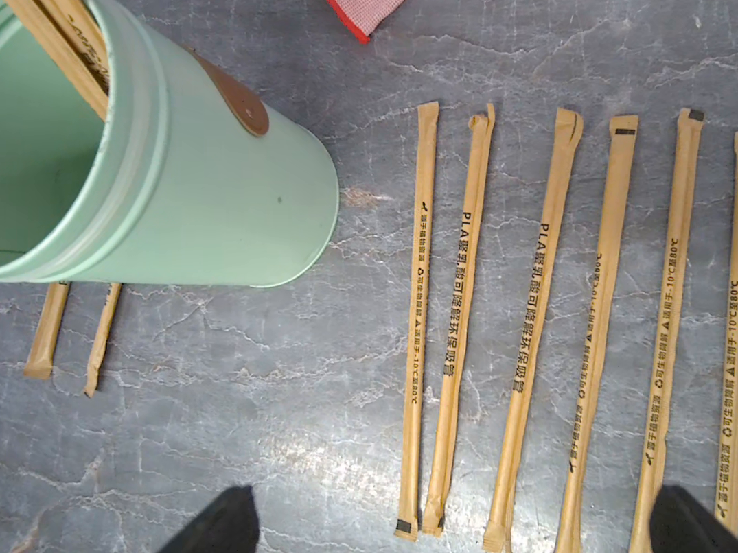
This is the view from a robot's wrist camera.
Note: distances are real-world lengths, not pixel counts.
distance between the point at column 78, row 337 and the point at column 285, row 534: 7.9 in
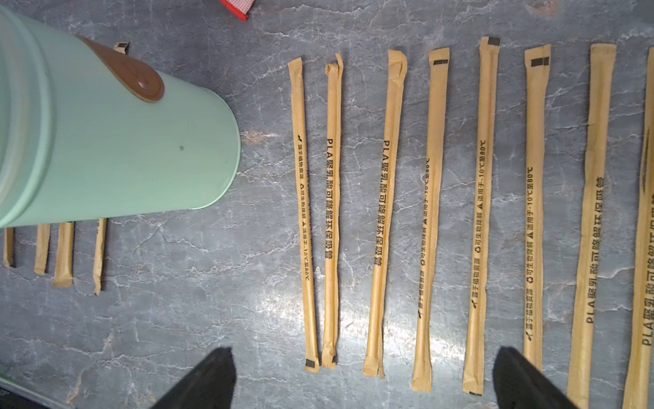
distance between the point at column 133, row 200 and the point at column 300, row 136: 4.7 in
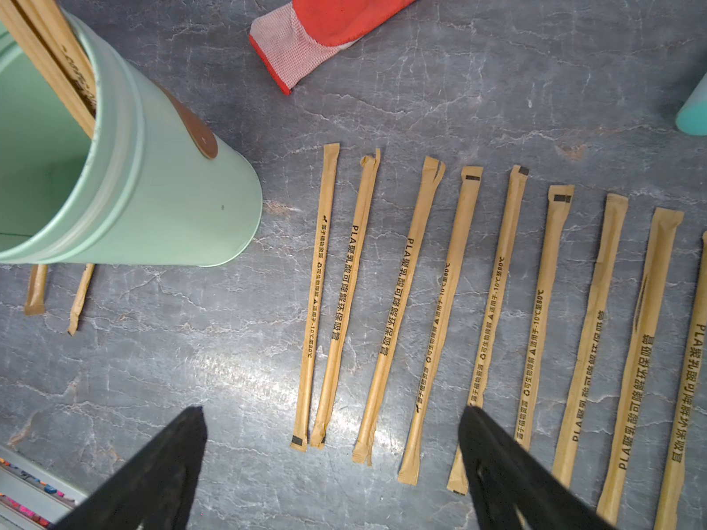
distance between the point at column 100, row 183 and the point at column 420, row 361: 8.9 in
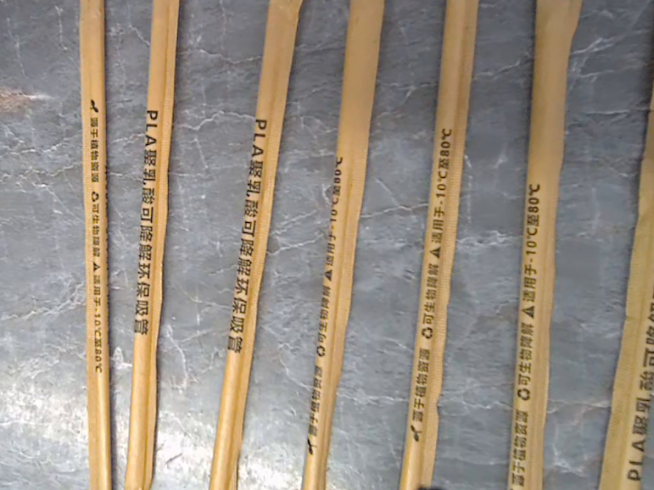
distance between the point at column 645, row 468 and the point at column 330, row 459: 4.2 in
